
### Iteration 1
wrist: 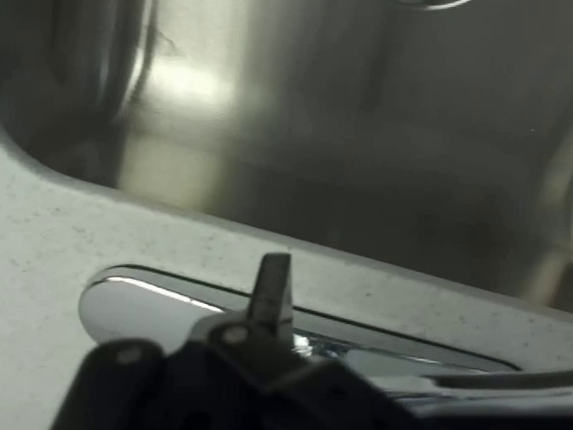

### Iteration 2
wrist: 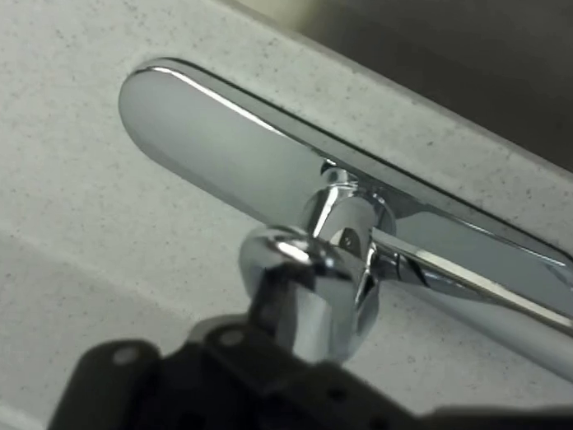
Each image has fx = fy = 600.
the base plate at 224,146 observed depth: 0.29 meters.
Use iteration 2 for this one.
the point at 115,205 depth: 0.36 meters.
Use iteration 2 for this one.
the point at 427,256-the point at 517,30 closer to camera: The point at 427,256.
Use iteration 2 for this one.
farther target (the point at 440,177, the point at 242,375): The point at 440,177.
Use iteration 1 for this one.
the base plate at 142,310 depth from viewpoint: 0.32 meters.
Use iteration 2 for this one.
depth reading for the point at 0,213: 0.39 meters.
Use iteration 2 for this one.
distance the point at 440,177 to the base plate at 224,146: 0.11 meters.
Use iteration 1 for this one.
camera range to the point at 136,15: 0.40 meters.
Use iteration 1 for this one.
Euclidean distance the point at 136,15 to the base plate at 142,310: 0.20 meters.
